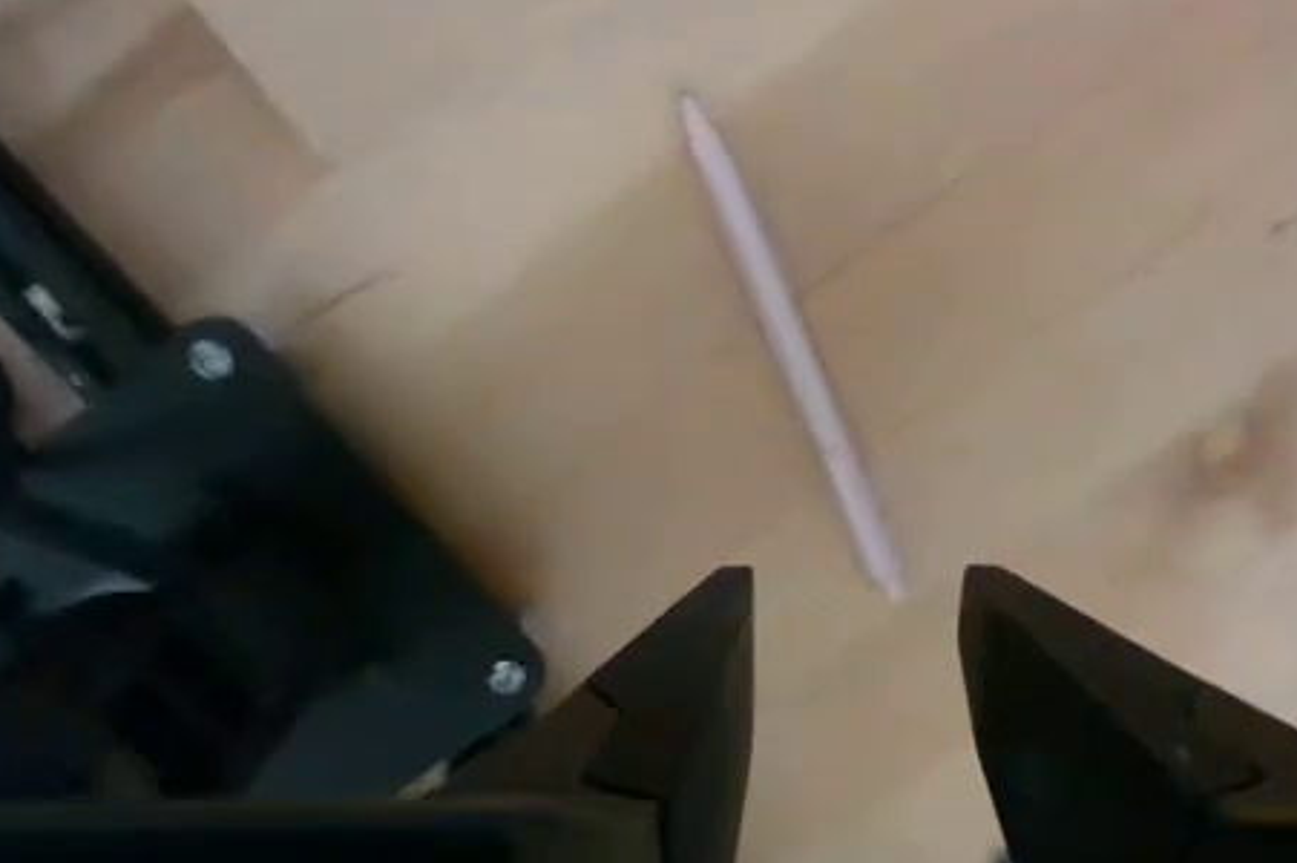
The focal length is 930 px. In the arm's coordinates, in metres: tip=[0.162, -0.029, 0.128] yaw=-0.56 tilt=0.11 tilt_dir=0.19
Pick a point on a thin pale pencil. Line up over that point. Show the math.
Thin pale pencil: at (786, 343)
Spot straight below the gripper: (762, 378)
Error right in the image ≈ 0.006 m
Error up in the image ≈ 0.010 m
Image right, in the arm's axes = (cos(yaw), sin(yaw)) = (cos(-0.56), sin(-0.56)) = (0.847, -0.531)
Image up, in the arm's axes = (-sin(yaw), cos(yaw)) = (0.531, 0.847)
Move = error right * image right + error up * image up = 0.006 * (0.847, -0.531) + 0.010 * (0.531, 0.847) = (0.010, 0.005) m
New position = tip + move = (0.162, -0.029) + (0.010, 0.005) = (0.172, -0.024) m
Distance to move = sqrt(0.010^2 + 0.005^2) = 0.011 m
Lined up to begin with (within 0.02 m)? 0.011 < 0.02, so yes
